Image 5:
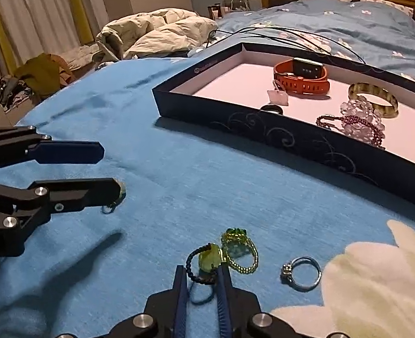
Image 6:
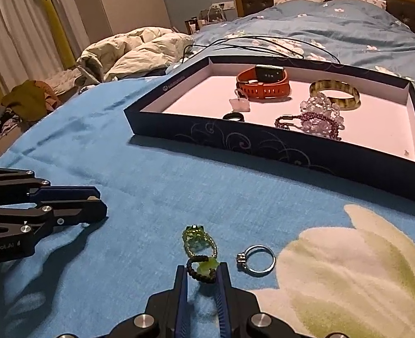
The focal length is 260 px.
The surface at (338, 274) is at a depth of 11.6 centimetres.
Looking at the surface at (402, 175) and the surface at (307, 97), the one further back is the surface at (307, 97).
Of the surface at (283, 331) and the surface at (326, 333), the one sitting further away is the surface at (326, 333).
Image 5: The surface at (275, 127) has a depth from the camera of 18.6 centimetres.
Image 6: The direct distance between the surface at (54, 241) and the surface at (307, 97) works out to 29.9 centimetres.
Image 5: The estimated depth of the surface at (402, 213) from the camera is 13.3 centimetres.
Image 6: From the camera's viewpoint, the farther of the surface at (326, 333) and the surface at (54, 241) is the surface at (54, 241).
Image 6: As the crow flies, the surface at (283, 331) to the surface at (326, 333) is 5.0 centimetres.
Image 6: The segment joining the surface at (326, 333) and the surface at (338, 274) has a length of 3.4 centimetres.
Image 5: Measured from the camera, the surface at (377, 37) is 83.2 centimetres away.
